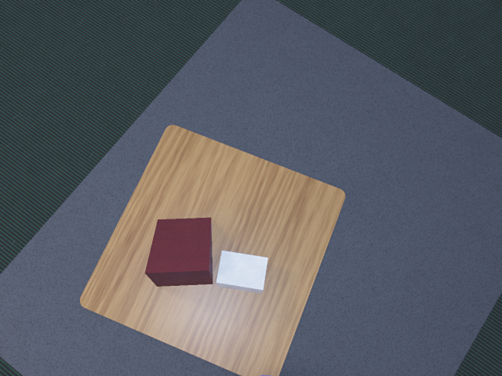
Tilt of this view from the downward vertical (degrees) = 19
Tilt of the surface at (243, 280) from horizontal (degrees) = 0
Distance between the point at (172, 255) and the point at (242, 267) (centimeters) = 12
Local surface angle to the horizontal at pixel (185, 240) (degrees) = 47
